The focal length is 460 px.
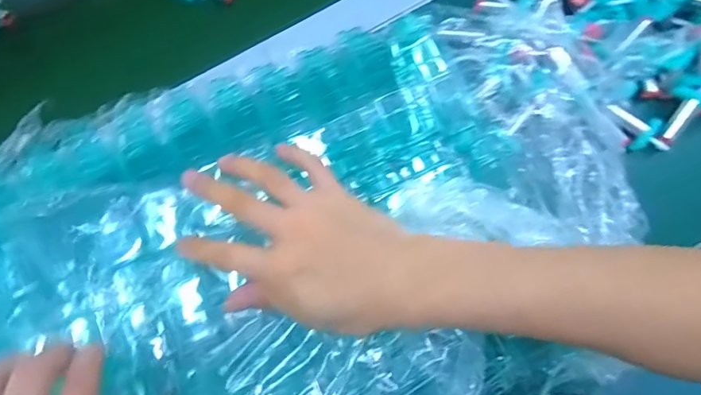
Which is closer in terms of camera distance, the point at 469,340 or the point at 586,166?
the point at 469,340

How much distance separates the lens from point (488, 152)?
14.99 inches

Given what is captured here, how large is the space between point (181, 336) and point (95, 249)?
0.094 m

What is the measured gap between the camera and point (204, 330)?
327 millimetres

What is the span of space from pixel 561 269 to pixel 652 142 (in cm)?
17.7

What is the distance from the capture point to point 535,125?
380 mm

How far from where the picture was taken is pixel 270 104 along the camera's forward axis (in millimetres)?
365

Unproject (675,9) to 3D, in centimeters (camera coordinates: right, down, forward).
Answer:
(26.5, -15.6, 40.2)

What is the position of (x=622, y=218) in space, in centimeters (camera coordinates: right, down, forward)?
(21.0, 1.5, 38.4)

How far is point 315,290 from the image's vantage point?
0.291 m

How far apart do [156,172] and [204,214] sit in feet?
0.169

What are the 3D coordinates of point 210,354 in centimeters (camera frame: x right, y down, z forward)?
(-10.1, 11.1, 32.1)

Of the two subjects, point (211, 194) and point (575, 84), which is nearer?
point (211, 194)

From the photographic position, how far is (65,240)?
321 millimetres

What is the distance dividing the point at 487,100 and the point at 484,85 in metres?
0.012

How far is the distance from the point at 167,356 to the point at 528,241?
0.878ft

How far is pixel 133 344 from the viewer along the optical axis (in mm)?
324

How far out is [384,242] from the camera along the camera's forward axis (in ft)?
1.013

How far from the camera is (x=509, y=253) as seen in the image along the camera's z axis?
311 mm

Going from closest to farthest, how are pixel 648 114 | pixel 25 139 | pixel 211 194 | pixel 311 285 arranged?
pixel 311 285 → pixel 211 194 → pixel 25 139 → pixel 648 114

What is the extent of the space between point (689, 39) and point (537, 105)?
0.120 meters

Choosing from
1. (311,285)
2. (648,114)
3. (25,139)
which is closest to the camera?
(311,285)
